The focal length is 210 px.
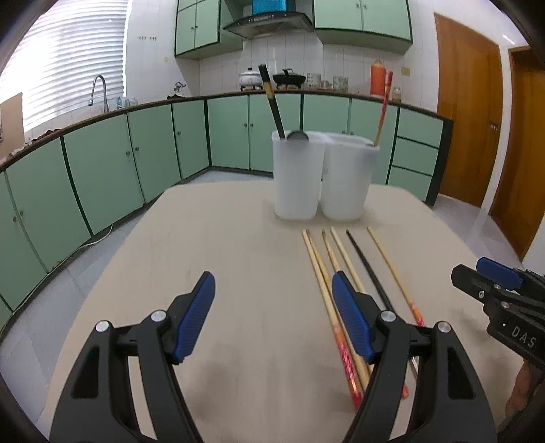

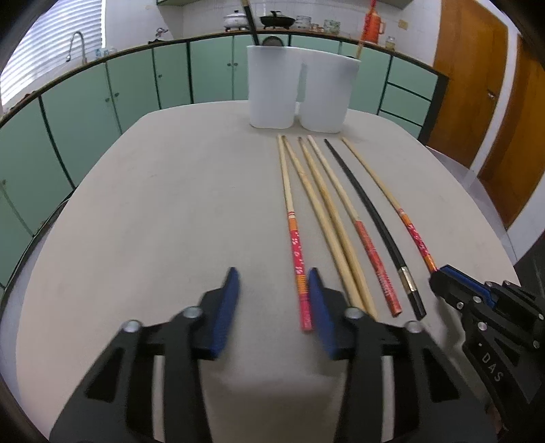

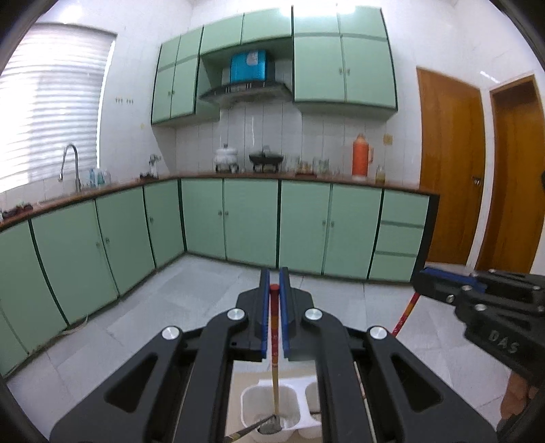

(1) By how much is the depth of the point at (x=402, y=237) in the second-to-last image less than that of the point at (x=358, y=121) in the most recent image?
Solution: 1.49 meters
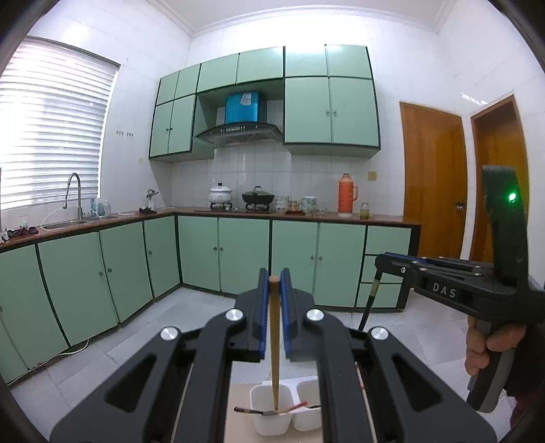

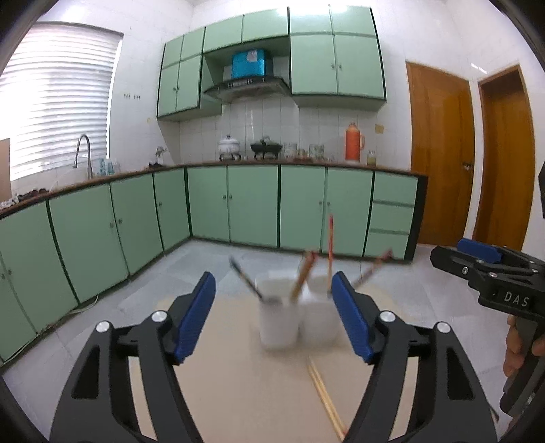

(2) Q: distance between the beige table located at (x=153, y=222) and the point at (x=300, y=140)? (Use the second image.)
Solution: 0.20 meters
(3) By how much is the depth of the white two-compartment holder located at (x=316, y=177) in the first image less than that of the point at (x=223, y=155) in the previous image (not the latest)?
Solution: 1.97 meters
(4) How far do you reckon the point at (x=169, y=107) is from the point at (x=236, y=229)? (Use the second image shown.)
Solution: 1.87 meters
